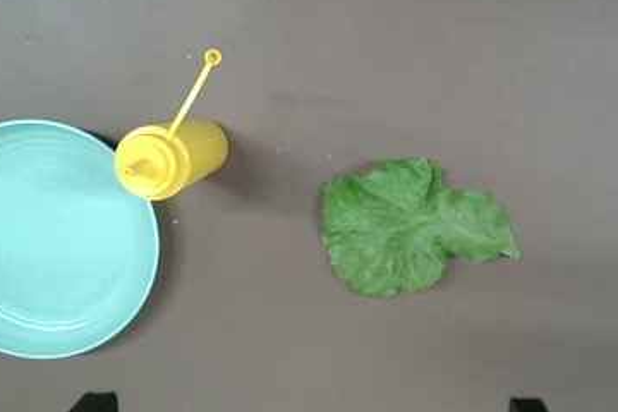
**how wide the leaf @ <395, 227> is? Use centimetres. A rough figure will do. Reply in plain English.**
The leaf @ <395, 227> has a width of 14 centimetres.

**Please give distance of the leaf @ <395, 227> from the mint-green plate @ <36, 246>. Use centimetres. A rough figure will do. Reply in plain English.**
Between the leaf @ <395, 227> and the mint-green plate @ <36, 246>, the distance is 30 centimetres.

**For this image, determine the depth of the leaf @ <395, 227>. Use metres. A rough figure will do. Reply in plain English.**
The distance from the camera to the leaf @ <395, 227> is 0.56 metres.

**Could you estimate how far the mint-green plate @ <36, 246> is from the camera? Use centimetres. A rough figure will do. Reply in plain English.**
The depth of the mint-green plate @ <36, 246> is 56 centimetres.

